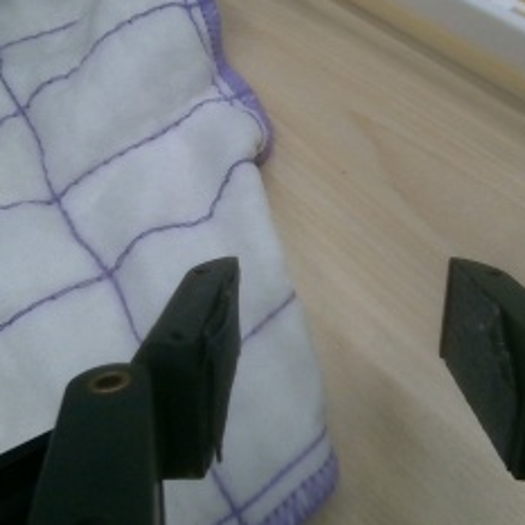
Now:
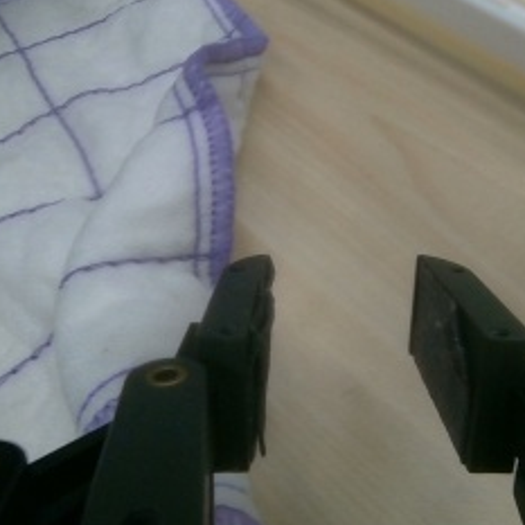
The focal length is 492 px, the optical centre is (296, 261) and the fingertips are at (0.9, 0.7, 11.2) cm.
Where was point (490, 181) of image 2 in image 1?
[469, 177]
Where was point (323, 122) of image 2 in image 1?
[300, 118]
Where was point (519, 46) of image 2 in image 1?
[501, 37]
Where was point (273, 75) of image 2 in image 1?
[251, 71]
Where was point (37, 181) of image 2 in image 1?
out of view
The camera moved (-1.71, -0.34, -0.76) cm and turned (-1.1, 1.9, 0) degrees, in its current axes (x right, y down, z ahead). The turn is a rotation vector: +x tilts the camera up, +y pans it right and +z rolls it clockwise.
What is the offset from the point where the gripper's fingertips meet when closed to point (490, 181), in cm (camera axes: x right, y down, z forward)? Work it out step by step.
In image 1: (469, 177)
Lens distortion: small
Without the rotation = (469, 177) rotated by (1.1, -1.9, 0) degrees = (451, 168)
Parallax in x = 451 - 490 = -39 px
Pixels from centre = 451 - 296 = 155 px
Depth = (focal length * move right - pixels from centre * move ahead) / parallax = (492 * (-1.71) - 155 * (-0.76)) / (-39) = (-841.32 - (-117.8)) / (-39) = -723.52 / (-39) = 18.6 cm
Right of the camera = (x - centre x) * depth / focal length = (490 - 296) * 18.6 / 492 = 7.3 cm
Down from the camera = (y - centre y) * depth / focal length = (181 - 261) * 18.6 / 492 = -3.0 cm
Offset = (right, down, depth) - fingertips = (7.3, -3.0, 18.6) - (0.9, 0.7, 11.2) = (6.4, -3.7, 7.4) cm
Between the fingers? no
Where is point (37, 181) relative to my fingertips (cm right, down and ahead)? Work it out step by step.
In image 1: out of view, so can't triangulate
Estimated depth: about 17.5 cm
Right of the camera = (x - centre x) * depth / focal length = (37 - 296) * 17.5 / 492 = -9.2 cm
Down from the camera = (y - centre y) * depth / focal length = (181 - 261) * 17.5 / 492 = -2.8 cm
Offset = (right, down, depth) - fingertips = (-9.2, -2.8, 17.5) - (0.9, 0.7, 11.2) = (-10.1, -3.5, 6.3) cm
Between the fingers? no
